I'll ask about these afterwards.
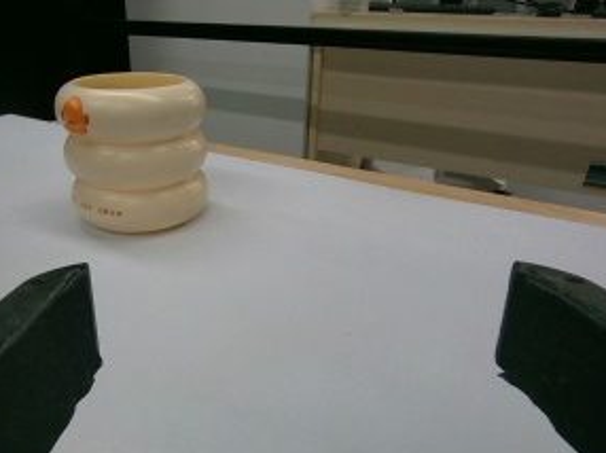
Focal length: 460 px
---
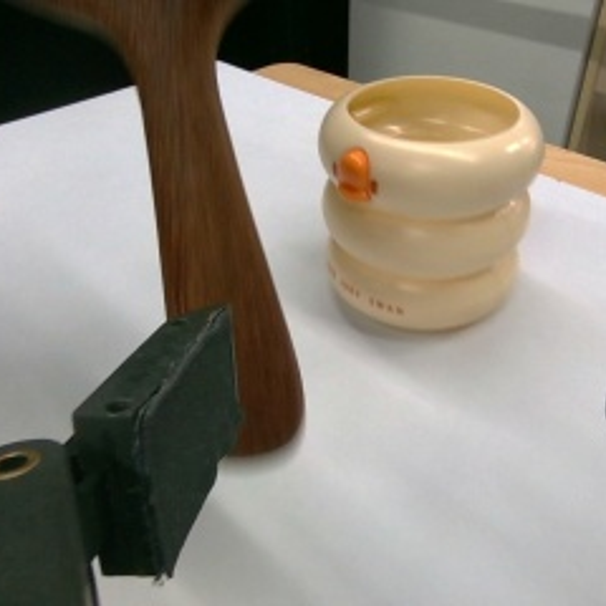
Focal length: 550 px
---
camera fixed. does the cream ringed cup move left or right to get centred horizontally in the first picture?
Right
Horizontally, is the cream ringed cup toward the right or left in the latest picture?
Right
